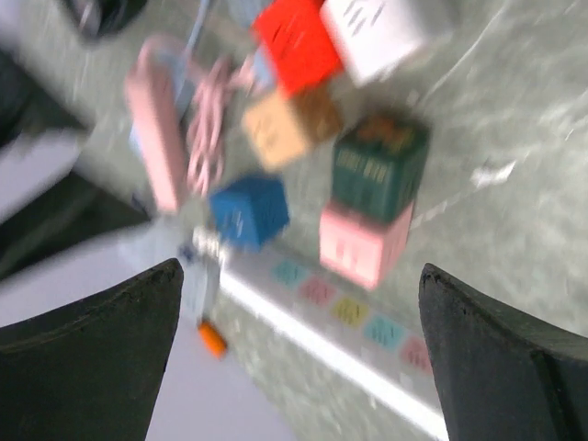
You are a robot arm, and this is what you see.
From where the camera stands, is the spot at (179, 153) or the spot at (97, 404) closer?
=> The spot at (97, 404).
